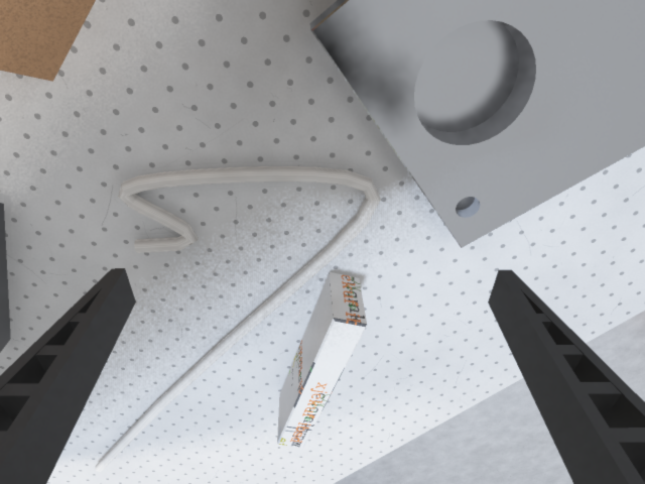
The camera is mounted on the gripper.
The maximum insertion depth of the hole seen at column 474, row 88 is 1.3 cm.
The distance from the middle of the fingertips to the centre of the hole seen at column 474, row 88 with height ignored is 6.3 cm.
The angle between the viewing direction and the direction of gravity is 35°.
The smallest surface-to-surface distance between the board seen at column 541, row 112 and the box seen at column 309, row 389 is 4.8 cm.
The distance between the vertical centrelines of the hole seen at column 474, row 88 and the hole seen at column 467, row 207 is 4.6 cm.
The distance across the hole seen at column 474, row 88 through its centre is 4.0 cm.
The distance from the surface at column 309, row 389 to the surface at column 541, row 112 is 15.3 cm.
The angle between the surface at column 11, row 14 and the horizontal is 53°.
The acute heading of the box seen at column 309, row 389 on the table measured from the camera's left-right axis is 73°.
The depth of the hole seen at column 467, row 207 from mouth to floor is 0.6 cm.
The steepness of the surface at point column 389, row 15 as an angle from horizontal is 0°.
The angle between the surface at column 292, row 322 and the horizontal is 0°.
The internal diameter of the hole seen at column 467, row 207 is 1.0 cm.
